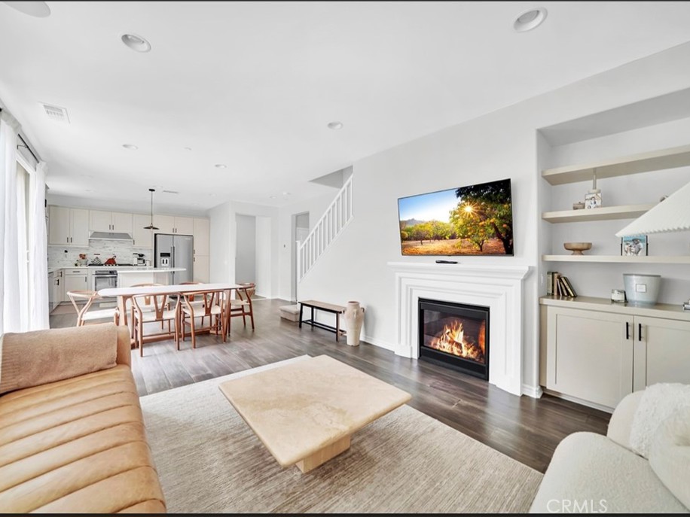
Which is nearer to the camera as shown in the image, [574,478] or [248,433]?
[574,478]

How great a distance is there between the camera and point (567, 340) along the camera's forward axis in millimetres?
2465

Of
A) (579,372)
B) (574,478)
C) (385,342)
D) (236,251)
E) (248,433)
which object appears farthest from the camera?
(236,251)

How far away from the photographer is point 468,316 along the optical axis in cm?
307

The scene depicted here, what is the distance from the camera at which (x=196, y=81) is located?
7.41 ft

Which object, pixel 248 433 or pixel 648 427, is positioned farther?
pixel 248 433

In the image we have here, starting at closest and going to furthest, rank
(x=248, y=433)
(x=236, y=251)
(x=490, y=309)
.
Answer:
(x=248, y=433)
(x=490, y=309)
(x=236, y=251)

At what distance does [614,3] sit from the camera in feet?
5.32

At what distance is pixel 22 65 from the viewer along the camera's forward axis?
2007 mm

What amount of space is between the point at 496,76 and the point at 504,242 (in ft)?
4.66

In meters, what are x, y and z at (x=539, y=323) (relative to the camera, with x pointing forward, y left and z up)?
(2.62, -1.76, -0.60)

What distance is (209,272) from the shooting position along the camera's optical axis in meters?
8.59

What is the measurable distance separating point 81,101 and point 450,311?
13.8ft

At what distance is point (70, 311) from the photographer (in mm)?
5923

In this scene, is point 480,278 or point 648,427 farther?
point 480,278

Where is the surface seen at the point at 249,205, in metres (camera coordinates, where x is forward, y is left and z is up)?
(7.52, 2.58, 1.44)

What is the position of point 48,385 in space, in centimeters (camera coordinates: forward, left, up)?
(168, 182, -78)

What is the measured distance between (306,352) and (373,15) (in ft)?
11.1

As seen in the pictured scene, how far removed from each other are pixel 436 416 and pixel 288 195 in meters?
5.51

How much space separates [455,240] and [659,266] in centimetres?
157

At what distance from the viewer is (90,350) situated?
1.89 m

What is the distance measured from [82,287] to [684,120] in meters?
10.3

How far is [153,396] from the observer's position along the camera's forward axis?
2458mm
